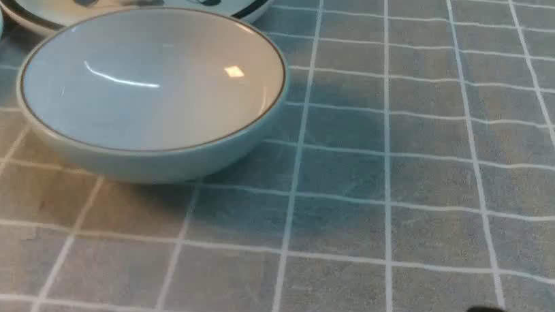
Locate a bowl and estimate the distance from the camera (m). (151, 90), 0.361 metres
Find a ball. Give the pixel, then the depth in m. I can't find the ball in this picture.
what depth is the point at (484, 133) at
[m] 0.350 metres.
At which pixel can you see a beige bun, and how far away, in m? There isn't a beige bun in this view.
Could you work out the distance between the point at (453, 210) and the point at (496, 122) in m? 0.082 metres.
